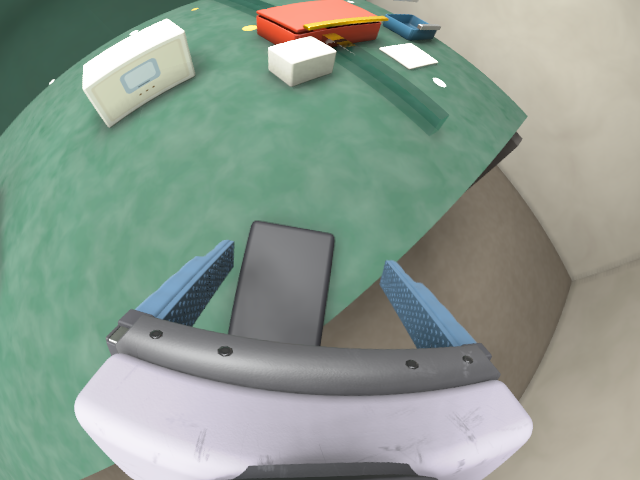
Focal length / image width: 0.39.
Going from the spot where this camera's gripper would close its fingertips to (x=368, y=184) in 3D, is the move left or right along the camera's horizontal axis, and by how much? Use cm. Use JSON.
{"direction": "right", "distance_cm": 6.9}

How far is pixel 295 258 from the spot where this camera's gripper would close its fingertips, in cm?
3.7

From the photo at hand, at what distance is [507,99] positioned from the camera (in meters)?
0.460

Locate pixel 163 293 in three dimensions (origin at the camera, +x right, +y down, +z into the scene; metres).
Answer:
(-0.076, 0.026, 0.103)

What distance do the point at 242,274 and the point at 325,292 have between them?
3.23 inches

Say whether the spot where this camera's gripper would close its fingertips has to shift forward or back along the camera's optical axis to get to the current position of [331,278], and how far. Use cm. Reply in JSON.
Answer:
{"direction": "forward", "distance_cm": 4.5}

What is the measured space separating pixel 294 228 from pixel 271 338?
0.111 metres

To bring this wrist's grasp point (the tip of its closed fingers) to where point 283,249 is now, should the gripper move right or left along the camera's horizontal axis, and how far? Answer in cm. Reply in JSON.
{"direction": "left", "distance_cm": 2.7}

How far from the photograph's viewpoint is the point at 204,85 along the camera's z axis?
0.327m

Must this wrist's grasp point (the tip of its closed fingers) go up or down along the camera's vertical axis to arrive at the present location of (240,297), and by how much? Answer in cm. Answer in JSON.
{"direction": "down", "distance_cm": 3.4}

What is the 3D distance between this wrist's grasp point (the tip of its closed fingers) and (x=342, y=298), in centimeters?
6.5

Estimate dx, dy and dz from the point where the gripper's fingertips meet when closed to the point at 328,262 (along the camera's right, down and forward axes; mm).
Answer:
(17, 2, 37)

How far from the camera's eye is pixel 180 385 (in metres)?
0.047

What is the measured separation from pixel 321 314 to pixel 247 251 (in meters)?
0.095

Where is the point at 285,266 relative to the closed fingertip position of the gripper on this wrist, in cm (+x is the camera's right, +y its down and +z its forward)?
(-2.4, 0.5, 3.0)

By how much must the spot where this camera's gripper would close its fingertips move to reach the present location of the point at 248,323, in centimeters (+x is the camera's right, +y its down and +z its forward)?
(-5.7, 5.7, 0.8)

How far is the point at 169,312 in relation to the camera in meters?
0.092

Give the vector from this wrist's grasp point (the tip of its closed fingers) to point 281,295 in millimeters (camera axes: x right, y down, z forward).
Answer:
(-27, 32, 20)

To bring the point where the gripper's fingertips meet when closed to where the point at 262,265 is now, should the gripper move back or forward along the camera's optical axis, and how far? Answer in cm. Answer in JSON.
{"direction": "forward", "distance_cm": 2.7}

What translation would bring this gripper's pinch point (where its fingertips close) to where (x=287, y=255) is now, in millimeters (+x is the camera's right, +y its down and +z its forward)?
(-23, -5, 34)
